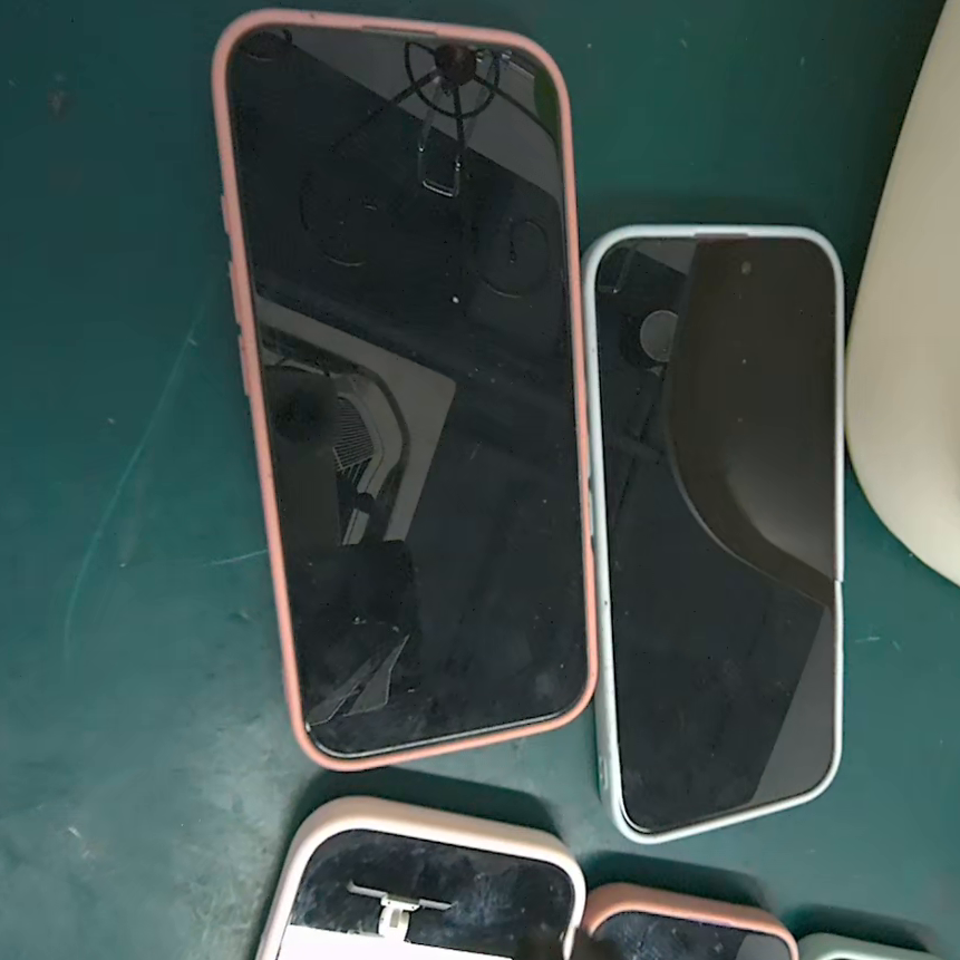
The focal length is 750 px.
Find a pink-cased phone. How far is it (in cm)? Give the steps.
Location: (405, 398)
Edges: (247, 395), (581, 366)
Size in the image = √((581 − 247)² + (395 − 366)²) = 335 px
True size ≈ 7.5 cm
Depth = focal length × true size ÷ size in the image = 750 × 7.5 ÷ 335 = 16.8 cm
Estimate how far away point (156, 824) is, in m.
0.165
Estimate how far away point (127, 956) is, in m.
0.167
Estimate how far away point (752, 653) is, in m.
0.207
